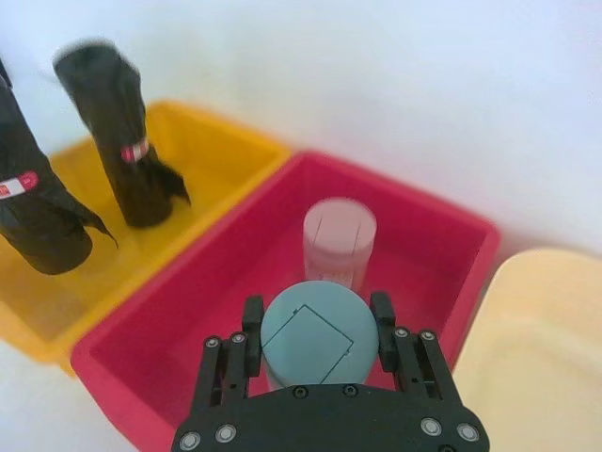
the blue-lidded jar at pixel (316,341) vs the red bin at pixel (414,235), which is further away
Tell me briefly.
That would be the red bin.
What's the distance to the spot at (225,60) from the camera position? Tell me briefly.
Somewhere near 343 mm.
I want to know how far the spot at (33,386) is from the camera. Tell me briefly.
Approximately 259 mm.
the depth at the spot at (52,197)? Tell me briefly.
Close to 230 mm.
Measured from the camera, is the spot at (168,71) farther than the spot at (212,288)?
Yes.
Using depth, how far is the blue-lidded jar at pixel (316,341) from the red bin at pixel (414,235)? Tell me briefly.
roughly 195 mm
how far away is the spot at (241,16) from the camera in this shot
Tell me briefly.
Roughly 303 mm.
